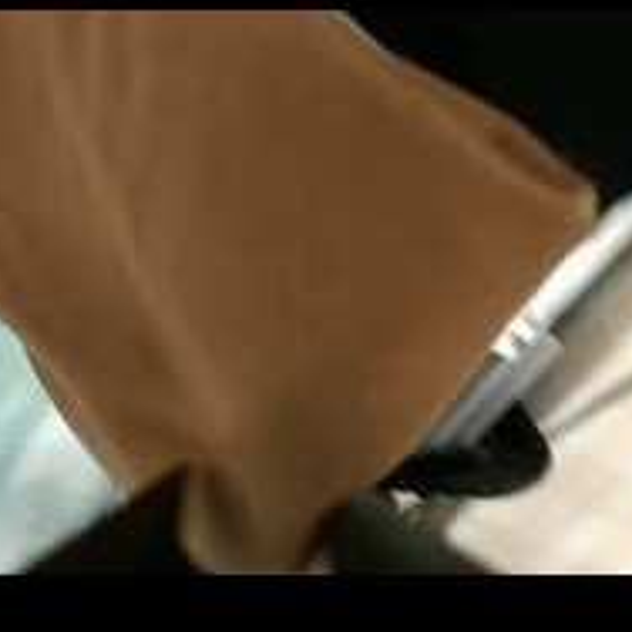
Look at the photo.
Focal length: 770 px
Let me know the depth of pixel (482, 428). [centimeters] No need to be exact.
49
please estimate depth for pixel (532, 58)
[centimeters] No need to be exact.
37
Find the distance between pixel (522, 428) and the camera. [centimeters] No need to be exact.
49
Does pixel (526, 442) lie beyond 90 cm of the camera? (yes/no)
No
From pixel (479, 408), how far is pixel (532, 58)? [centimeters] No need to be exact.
21
